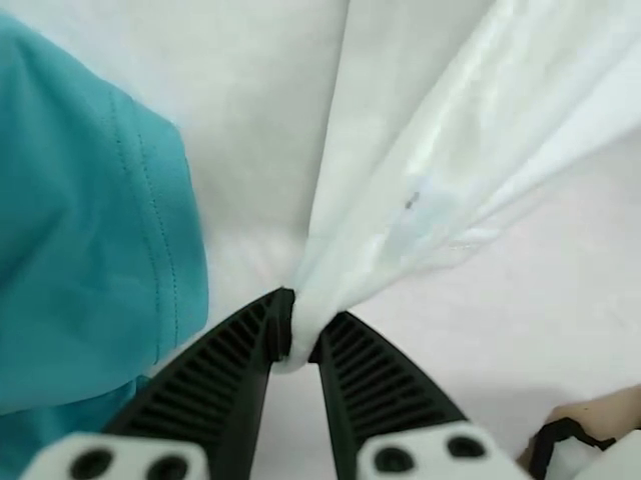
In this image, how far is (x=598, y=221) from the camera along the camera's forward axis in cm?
17.3

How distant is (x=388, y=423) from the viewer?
84 millimetres

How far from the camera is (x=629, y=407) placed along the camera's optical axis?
21.3cm

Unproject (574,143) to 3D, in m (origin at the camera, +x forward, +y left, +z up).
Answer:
(0.155, -0.087, 0.033)

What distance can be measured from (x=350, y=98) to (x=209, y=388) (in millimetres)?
106

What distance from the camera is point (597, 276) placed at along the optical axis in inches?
7.19

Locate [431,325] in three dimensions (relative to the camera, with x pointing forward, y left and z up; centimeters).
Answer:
(19.2, -4.7, -3.7)

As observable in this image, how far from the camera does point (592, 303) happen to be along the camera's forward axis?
0.188m

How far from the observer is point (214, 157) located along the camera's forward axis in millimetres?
165

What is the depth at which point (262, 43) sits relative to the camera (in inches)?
5.90

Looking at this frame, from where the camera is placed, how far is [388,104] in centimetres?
15.5

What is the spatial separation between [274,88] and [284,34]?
17 mm

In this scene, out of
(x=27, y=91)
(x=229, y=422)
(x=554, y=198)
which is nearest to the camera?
(x=229, y=422)

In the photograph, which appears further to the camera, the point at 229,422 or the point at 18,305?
the point at 18,305

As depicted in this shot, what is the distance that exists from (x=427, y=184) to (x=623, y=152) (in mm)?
74

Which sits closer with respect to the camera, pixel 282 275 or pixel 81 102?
pixel 81 102

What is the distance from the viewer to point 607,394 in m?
0.209

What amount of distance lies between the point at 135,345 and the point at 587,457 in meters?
0.204

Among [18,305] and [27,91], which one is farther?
[18,305]

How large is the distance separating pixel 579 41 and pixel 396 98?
0.196ft

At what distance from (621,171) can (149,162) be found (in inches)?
6.62

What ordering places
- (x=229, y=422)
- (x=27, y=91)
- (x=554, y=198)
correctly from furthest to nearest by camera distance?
(x=554, y=198) > (x=27, y=91) > (x=229, y=422)

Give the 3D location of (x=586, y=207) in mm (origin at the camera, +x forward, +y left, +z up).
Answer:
(171, -100, 12)
